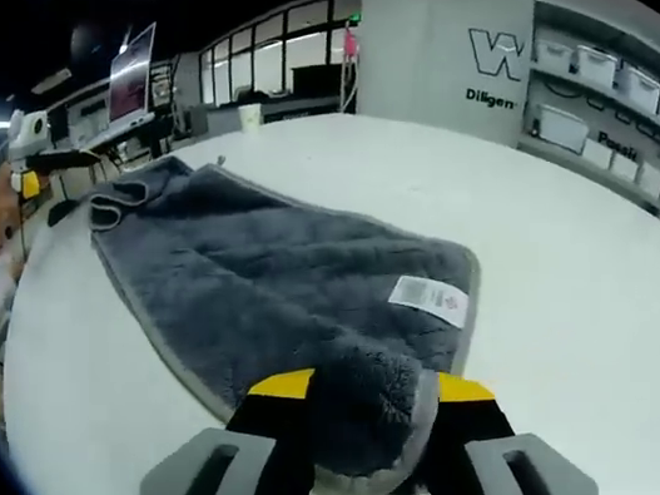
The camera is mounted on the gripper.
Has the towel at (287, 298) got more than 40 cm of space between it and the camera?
No.
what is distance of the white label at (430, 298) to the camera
About 16.1 cm.
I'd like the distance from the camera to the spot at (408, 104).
About 224.7 cm.
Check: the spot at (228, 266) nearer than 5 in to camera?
No.
